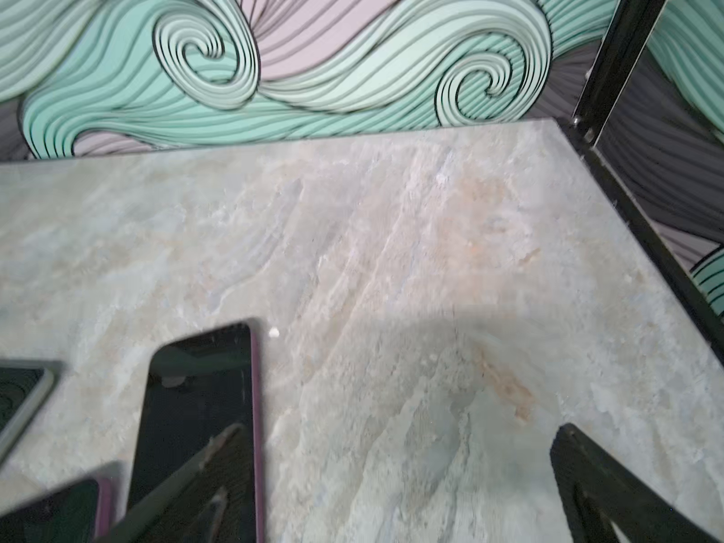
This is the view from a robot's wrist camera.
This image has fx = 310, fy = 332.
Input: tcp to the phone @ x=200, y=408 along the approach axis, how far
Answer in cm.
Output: In the gripper's forward direction, the gap from the tips to the phone @ x=200, y=408 measures 7.6 cm.
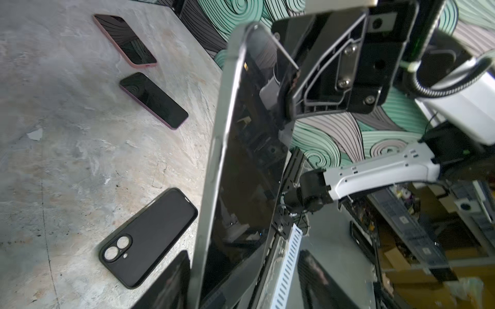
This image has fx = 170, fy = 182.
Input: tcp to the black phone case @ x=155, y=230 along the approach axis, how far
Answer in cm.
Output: In the gripper's forward direction, the gap from the tips to the black phone case @ x=155, y=230 measures 15.5 cm.
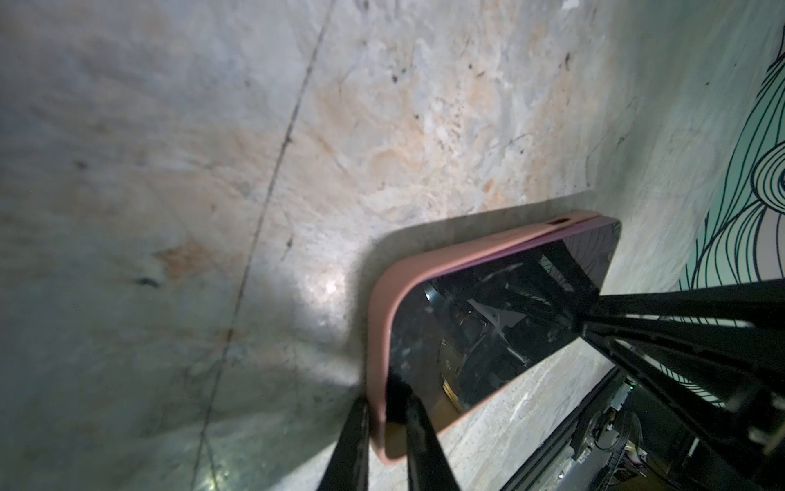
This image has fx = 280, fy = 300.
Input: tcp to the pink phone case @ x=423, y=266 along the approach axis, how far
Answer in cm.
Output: In the gripper's forward direction, the gap from the tips to the pink phone case @ x=423, y=266 measures 0.7 cm.
